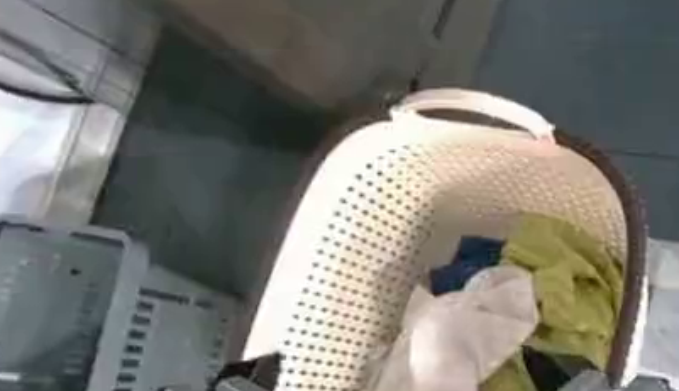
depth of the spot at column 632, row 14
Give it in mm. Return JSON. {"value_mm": 548}
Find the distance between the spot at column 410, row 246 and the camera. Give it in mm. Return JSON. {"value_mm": 541}
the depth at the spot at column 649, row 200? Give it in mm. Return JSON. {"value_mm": 484}
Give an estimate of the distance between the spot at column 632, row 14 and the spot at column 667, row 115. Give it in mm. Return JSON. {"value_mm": 120}
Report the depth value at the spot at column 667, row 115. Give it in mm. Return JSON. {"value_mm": 497}
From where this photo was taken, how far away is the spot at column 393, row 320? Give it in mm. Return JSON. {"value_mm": 549}
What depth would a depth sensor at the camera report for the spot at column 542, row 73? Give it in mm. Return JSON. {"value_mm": 590}
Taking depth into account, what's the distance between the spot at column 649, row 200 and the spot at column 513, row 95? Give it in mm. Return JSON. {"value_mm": 186}
